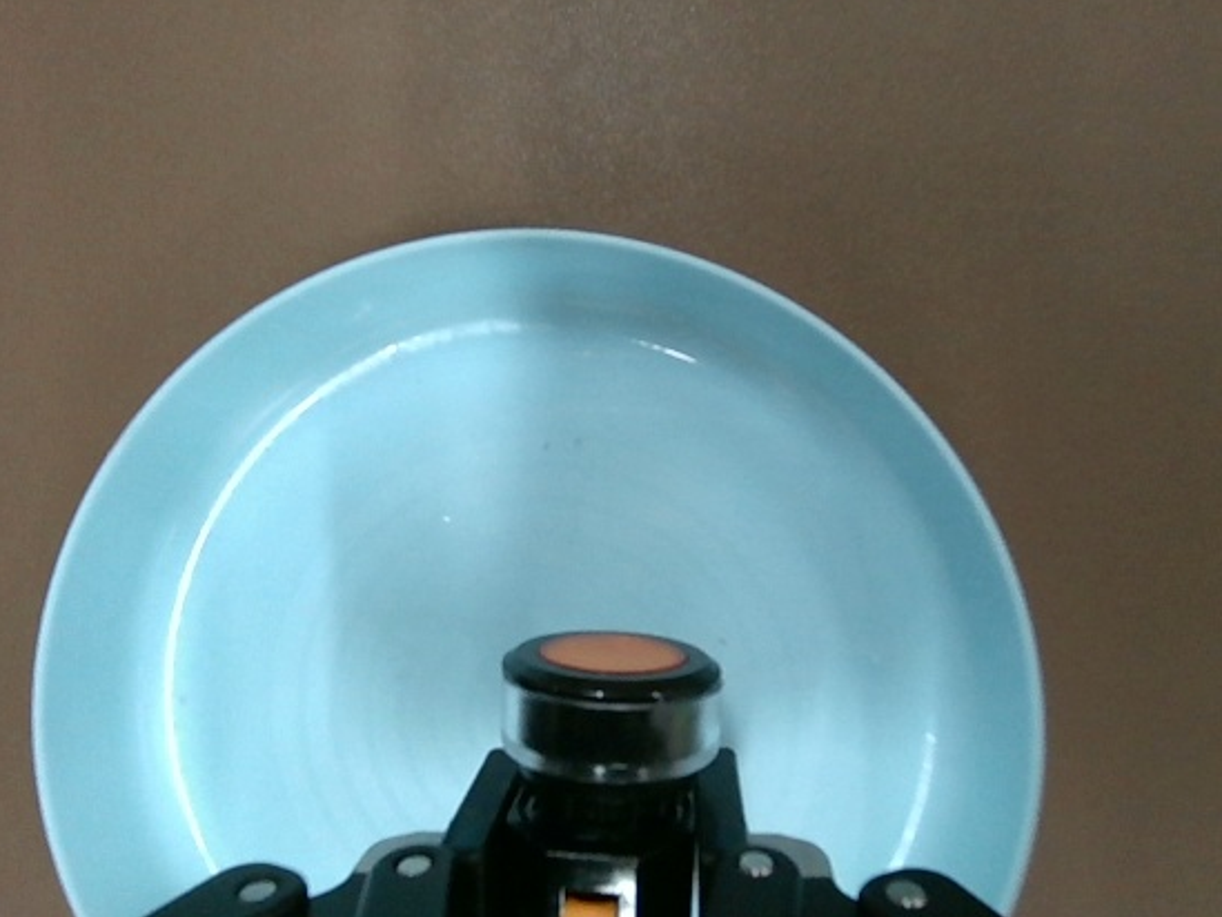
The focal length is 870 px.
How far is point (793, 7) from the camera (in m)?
0.167
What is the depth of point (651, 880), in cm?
12.4
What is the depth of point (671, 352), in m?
0.163
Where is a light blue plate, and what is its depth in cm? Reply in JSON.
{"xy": [468, 446], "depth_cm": 16.8}
